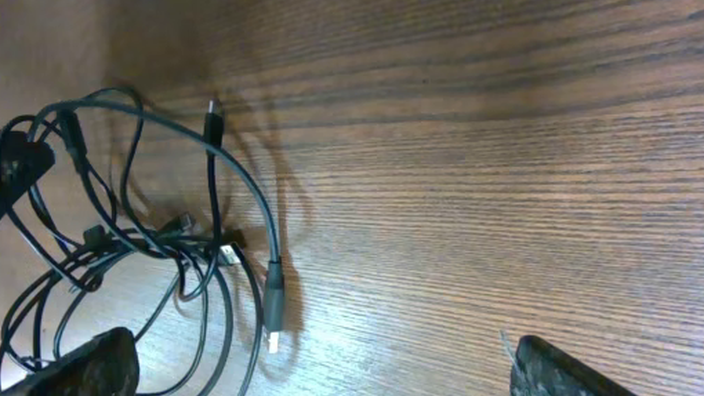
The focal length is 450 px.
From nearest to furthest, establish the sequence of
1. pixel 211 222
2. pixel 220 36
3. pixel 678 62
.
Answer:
1. pixel 678 62
2. pixel 220 36
3. pixel 211 222

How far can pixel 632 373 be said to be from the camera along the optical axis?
0.15m

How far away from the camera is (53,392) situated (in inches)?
2.58

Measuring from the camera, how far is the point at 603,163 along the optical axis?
0.459ft

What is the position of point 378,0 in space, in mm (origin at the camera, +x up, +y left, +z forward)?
(74, -10, 167)

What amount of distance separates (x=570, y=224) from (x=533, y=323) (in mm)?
41

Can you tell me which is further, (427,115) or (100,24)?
(100,24)

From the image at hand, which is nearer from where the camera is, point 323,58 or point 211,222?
point 323,58

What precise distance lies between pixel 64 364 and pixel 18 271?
55.6cm

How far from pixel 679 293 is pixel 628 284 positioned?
1.3cm

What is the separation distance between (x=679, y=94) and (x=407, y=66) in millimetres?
83

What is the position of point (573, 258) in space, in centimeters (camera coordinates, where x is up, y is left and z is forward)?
(-2.0, -7.3, 15.2)

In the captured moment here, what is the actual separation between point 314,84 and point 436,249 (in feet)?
0.28

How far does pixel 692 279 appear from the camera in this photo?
0.14 m

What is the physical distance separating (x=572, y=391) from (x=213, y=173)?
0.21 m

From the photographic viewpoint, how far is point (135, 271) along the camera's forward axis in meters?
0.33

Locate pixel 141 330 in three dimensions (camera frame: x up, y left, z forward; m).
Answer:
(-0.105, 0.167, 0.346)

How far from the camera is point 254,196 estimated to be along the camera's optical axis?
0.23m

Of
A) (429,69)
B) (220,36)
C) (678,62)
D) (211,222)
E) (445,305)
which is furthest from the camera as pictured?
(211,222)

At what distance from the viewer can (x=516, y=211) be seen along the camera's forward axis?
159mm

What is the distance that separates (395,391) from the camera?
21.3 centimetres

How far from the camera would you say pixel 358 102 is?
7.21 inches

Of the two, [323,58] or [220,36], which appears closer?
[323,58]
